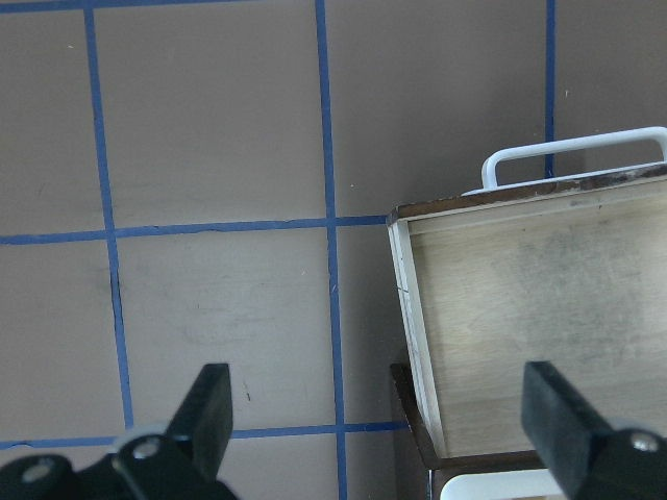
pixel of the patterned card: not in the image
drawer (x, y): (532, 314)
